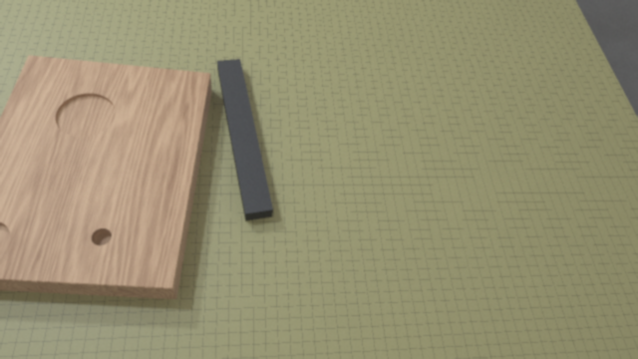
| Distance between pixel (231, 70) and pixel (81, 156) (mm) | 148 mm |
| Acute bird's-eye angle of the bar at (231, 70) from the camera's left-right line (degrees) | 76° |
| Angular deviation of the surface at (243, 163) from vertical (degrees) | 90° |
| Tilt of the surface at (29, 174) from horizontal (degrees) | 0° |
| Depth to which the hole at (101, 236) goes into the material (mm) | 8 mm |
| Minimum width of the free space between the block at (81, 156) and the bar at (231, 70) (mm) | 8 mm |
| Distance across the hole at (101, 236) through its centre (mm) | 13 mm |
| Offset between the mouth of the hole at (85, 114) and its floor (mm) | 4 mm |
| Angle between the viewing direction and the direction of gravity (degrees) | 33° |
